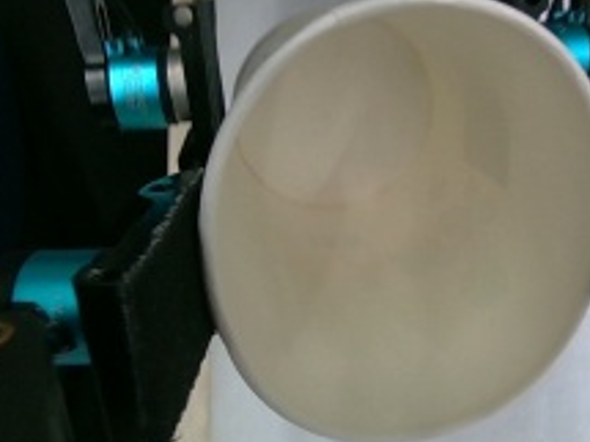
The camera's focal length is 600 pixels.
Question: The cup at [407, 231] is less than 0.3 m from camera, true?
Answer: Yes

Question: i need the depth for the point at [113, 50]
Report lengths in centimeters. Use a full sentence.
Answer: Along the camera's viewing axis, the point at [113, 50] is 11.3 cm out.

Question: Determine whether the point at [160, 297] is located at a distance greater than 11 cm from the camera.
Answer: No

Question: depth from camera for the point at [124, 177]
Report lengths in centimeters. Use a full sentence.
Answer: The point at [124, 177] appears at a camera distance of 32.8 cm.

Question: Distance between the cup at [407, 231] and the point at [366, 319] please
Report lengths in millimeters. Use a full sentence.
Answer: In the real scene, the cup at [407, 231] and the point at [366, 319] are separated by 26 mm, point to point.

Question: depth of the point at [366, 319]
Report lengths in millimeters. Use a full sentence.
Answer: The distance from the camera to the point at [366, 319] is 112 mm.

